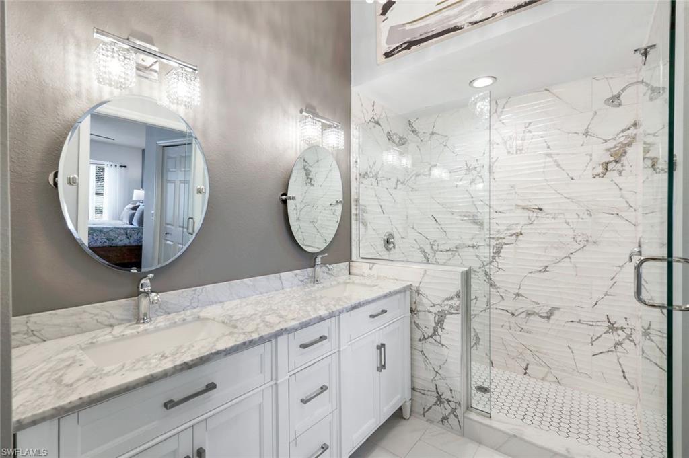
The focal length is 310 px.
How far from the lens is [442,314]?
1.96 metres

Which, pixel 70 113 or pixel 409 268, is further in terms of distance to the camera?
pixel 409 268

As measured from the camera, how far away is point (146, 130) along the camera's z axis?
135cm

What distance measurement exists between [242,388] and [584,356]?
2500 millimetres

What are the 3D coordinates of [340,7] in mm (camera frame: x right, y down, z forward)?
(-29, -1749, 2428)

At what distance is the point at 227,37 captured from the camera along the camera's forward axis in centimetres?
166

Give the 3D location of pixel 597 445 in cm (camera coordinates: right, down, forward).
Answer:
(138, 118, 167)

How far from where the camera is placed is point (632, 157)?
6.99 feet

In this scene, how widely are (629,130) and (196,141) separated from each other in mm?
2803

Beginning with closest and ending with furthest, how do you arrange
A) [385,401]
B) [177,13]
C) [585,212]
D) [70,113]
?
[70,113] < [177,13] < [385,401] < [585,212]

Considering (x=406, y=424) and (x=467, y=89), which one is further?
(x=467, y=89)

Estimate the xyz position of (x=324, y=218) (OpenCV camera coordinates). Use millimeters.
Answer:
(-144, -73, 2232)

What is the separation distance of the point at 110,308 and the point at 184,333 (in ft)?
0.98

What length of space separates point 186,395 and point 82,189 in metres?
0.87

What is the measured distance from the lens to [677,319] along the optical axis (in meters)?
0.89

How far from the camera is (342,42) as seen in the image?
7.95ft

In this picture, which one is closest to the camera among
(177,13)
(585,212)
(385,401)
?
(177,13)

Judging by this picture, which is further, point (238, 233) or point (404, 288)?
point (404, 288)

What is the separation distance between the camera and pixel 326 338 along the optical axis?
1.44m

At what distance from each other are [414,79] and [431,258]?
1332mm

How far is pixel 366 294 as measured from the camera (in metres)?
1.79

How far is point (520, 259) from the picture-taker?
2553 millimetres

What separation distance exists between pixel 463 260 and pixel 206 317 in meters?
1.64
